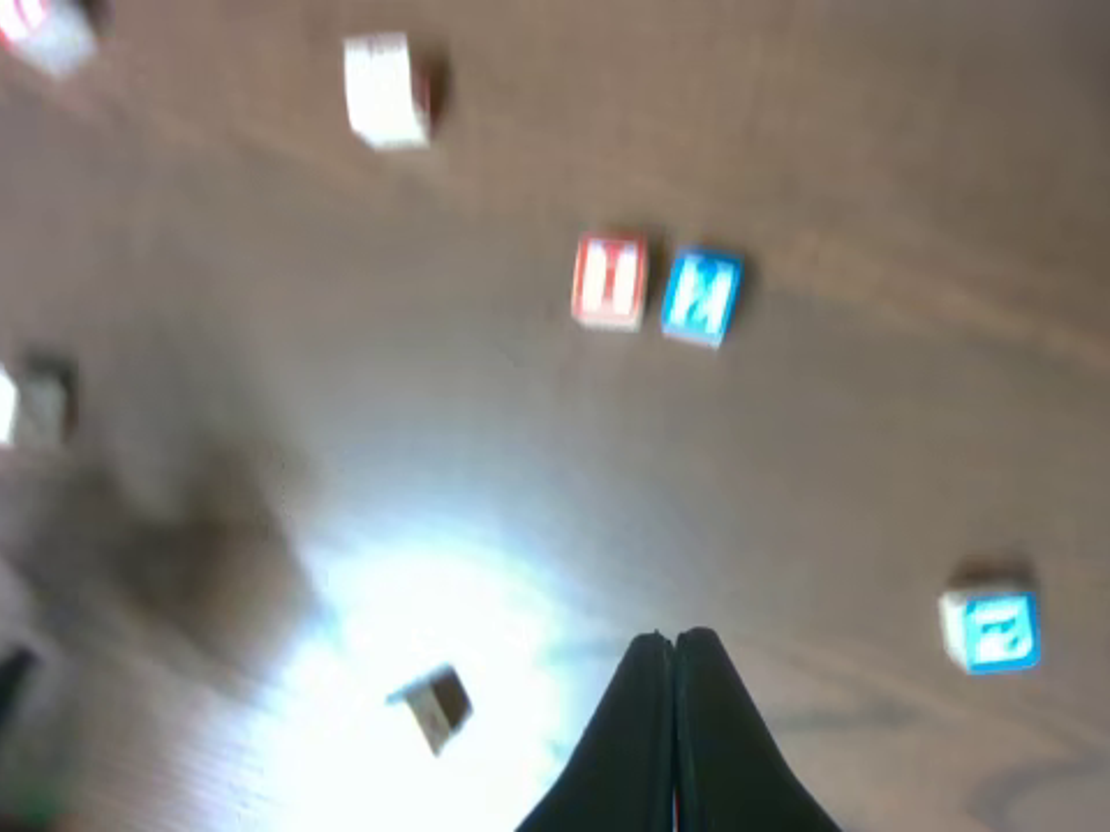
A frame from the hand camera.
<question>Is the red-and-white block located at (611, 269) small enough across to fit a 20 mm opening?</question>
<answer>no</answer>
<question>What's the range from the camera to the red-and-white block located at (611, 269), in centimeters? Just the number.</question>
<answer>34.2</answer>
